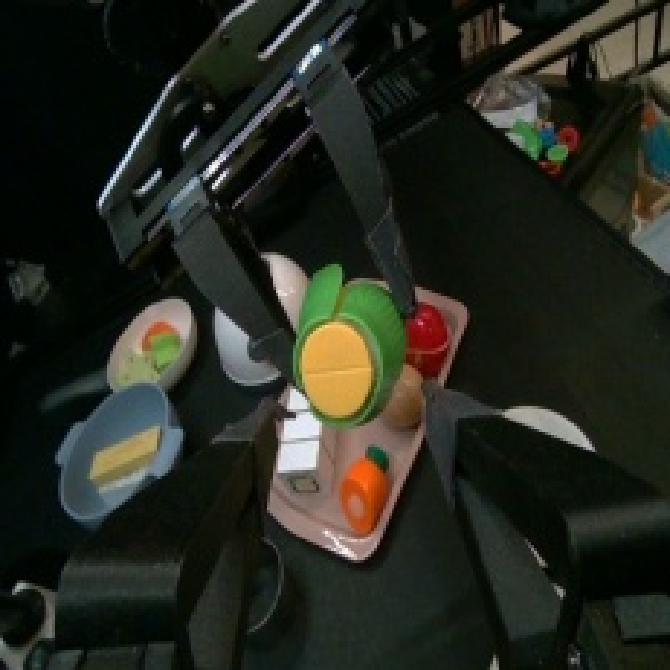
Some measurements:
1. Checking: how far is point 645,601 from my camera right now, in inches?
Maybe 2.8 inches.
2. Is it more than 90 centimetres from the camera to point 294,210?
No.
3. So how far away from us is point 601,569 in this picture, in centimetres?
Approximately 7.0 centimetres.
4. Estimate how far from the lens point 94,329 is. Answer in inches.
Maybe 26.8 inches.
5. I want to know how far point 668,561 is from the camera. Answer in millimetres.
It's 70 millimetres away.
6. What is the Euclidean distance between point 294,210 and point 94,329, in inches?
Roughly 12.9 inches in a straight line.
